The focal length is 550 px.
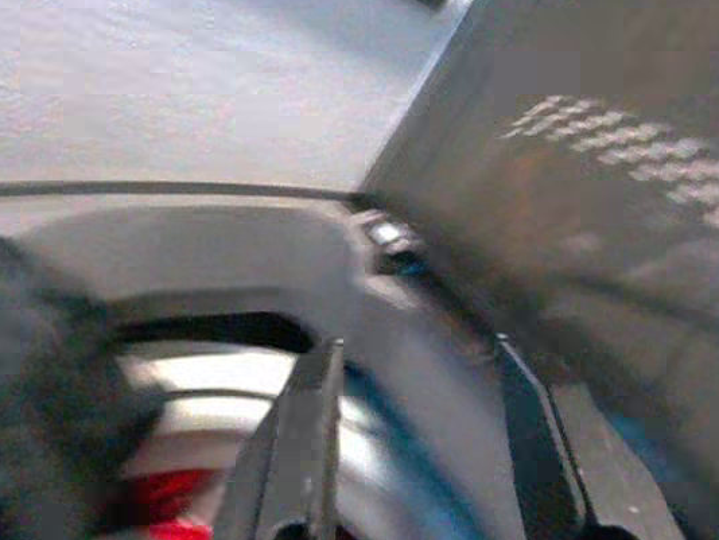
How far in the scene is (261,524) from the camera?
67mm

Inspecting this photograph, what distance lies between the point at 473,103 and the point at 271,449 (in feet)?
1.010

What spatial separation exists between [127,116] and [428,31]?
0.304 m

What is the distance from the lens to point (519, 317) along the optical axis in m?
0.324

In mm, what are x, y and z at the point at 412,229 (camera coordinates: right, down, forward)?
(37, -28, 379)

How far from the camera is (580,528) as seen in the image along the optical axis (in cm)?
6.8

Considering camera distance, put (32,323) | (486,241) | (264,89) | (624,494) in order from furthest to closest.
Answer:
(264,89) → (486,241) → (32,323) → (624,494)

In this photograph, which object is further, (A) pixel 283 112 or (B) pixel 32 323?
(A) pixel 283 112

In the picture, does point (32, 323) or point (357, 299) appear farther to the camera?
point (357, 299)

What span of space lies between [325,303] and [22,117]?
0.880 feet

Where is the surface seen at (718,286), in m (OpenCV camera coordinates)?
(0.165, 0.007, 0.248)

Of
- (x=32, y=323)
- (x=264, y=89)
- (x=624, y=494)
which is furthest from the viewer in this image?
(x=264, y=89)

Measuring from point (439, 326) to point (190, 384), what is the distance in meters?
0.180

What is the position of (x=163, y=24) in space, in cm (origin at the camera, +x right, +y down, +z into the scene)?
(-15.0, -18.7, 42.0)

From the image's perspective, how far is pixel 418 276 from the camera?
0.359 metres

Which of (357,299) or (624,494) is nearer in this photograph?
(624,494)

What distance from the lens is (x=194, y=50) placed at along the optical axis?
0.445 m

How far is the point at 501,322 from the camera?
1.076ft

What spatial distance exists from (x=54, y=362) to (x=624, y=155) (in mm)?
297

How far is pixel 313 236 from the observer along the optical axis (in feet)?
1.204

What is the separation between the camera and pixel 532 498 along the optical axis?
3.24 inches

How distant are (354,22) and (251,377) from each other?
334 millimetres

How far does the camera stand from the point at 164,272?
329 mm
